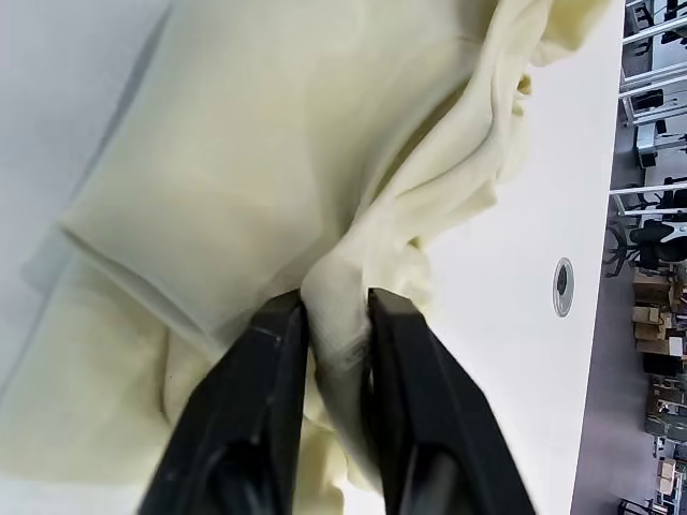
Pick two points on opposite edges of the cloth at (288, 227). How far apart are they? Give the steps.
Actual size ≈ 12.6 cm
Opposite edges: (110, 144), (429, 293)
Size in the image = sqrt((429 - 110)^2 + (293 - 144)^2) = 352 px
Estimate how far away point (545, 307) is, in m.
0.30
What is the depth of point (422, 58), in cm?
13.1
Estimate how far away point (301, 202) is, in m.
0.10
